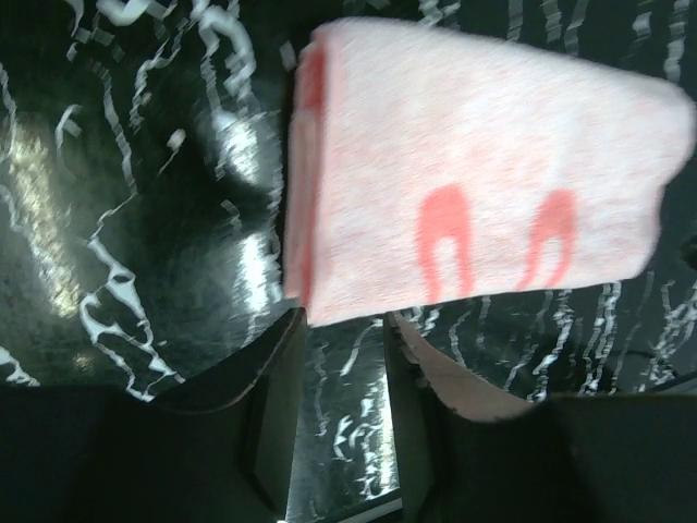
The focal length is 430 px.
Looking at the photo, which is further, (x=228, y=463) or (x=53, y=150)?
(x=53, y=150)

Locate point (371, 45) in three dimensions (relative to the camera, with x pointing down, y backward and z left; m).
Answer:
(-0.086, -0.165, -0.008)

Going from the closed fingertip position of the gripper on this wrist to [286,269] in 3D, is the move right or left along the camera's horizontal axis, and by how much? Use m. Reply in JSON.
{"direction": "left", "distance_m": 0.029}

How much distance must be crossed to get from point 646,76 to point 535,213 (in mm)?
129

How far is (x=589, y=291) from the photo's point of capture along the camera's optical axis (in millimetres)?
329

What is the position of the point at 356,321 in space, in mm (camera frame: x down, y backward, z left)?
(33, -247, -4)

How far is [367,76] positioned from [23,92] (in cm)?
12.5

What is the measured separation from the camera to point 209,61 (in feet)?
0.558

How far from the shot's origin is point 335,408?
0.264 m

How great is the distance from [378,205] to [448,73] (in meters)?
0.065

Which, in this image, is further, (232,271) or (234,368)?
(232,271)

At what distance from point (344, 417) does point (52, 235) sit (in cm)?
18.8

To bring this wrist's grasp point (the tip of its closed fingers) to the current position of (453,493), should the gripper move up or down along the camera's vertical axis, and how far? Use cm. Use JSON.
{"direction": "down", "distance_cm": 1.8}

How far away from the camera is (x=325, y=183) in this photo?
17.5 cm

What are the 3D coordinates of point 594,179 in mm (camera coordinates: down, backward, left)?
(-51, -251, -145)

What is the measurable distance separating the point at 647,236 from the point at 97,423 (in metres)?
0.329

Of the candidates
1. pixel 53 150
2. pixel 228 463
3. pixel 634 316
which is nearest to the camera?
pixel 228 463

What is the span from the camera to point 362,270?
0.197m

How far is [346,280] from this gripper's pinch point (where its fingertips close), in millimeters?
44

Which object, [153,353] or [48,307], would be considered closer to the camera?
[48,307]

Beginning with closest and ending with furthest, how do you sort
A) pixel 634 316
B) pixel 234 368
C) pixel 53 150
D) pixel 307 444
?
pixel 234 368
pixel 53 150
pixel 307 444
pixel 634 316

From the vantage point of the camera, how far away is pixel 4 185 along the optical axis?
15.7 cm

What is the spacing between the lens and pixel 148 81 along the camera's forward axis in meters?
0.164

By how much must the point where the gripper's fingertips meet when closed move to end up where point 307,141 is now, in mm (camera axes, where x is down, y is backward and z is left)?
(-71, -26, 16)

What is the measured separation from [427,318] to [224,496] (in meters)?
0.210

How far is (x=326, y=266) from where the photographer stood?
183 mm

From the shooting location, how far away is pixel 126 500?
0.045m
